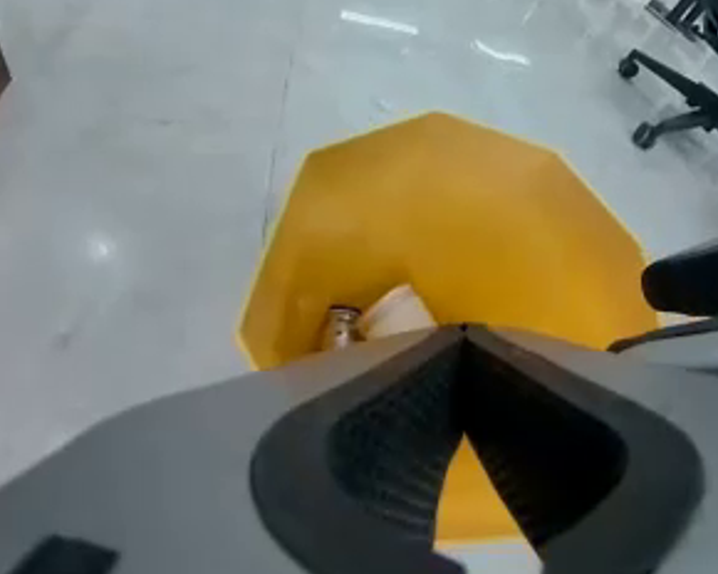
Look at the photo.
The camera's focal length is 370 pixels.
How far from the camera would you say the bin seen at (471, 201) is in cm? -> 28.2 cm
closer to camera: pixel (622, 164) or pixel (184, 263)? -> pixel (184, 263)
Does the gap between the lens and pixel (469, 181) exceed 17 cm? Write 1 for yes and 0 for no. -> 1
Give the depth of pixel (580, 253) relative to the camera. In cm, please. -> 25.3 cm
Pixel (565, 308) and pixel (196, 199): which of them is farther from the lens? -> pixel (196, 199)
What is the depth value of pixel (172, 53) in cm? -> 53.3 cm
Based on this photo, what's the distance between pixel (184, 263) and the bin seen at (471, 201) in cm? -> 33.8 cm
How far is pixel (580, 253) located from pixel (469, 181) in cm? -> 10.3 cm
